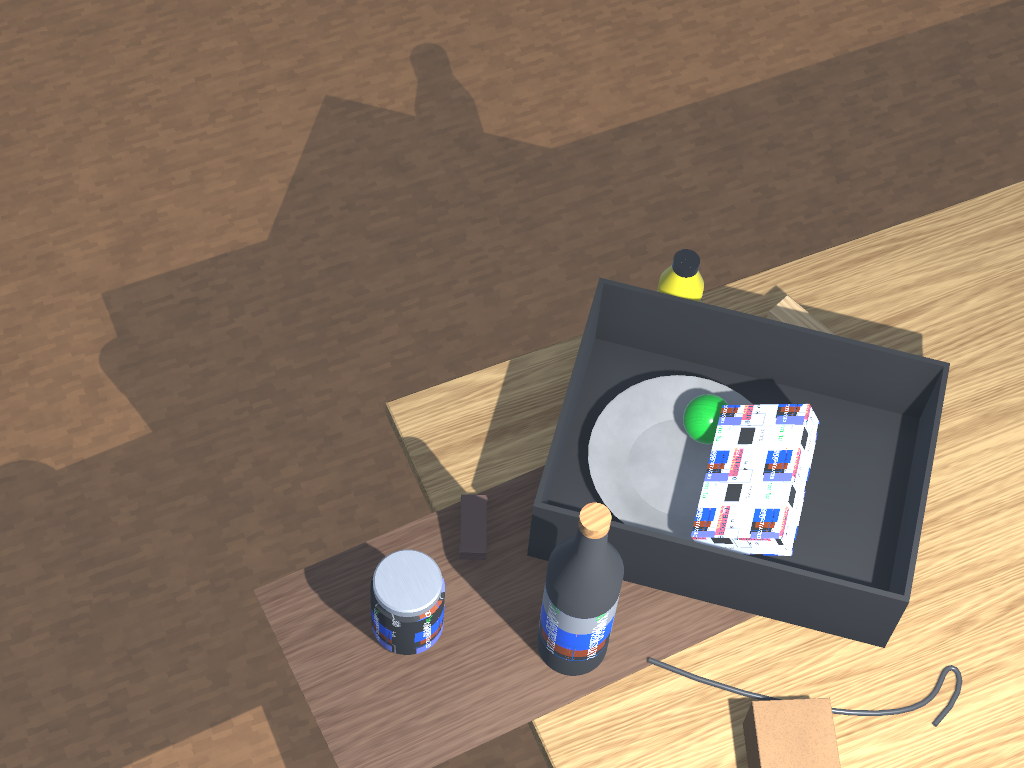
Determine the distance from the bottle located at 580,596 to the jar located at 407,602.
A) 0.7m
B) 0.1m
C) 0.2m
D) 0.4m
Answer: C) 0.2m
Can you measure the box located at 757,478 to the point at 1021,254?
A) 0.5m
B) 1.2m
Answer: A) 0.5m
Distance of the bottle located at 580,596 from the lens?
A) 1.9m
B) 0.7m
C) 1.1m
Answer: A) 1.9m
